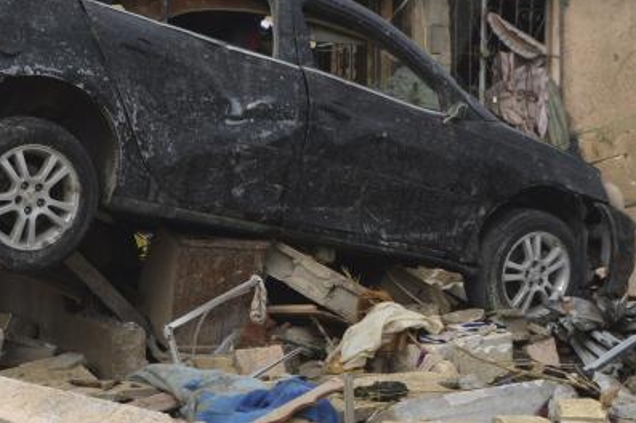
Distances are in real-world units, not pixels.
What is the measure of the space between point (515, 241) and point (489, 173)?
0.47 meters

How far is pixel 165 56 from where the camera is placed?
792 cm

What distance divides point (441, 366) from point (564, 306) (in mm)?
1106

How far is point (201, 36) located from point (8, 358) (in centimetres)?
201

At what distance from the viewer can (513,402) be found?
7.00 m

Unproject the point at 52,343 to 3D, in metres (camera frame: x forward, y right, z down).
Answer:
(8.57, -1.49, 0.74)

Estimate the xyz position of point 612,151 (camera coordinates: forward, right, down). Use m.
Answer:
(15.45, 3.10, -0.63)

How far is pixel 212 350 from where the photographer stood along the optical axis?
8.29m

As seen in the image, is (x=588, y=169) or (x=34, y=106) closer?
(x=34, y=106)

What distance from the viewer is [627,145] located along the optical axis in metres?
15.5

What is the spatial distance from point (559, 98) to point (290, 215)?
24.0 feet

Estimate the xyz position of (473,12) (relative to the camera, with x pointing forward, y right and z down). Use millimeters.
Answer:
(15006, 1571, -2022)

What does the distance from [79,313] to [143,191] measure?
100cm

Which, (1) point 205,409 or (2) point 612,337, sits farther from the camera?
(2) point 612,337

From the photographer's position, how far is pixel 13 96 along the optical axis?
7804 millimetres

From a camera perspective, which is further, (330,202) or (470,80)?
(470,80)

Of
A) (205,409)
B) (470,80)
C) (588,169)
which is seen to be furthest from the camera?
(470,80)

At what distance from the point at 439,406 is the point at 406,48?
106 inches

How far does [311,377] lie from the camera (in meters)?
7.87

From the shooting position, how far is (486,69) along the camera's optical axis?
15.2m

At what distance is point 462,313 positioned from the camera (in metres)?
8.78

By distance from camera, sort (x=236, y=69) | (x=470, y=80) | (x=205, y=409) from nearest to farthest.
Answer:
(x=205, y=409) → (x=236, y=69) → (x=470, y=80)

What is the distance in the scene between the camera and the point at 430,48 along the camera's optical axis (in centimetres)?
1350
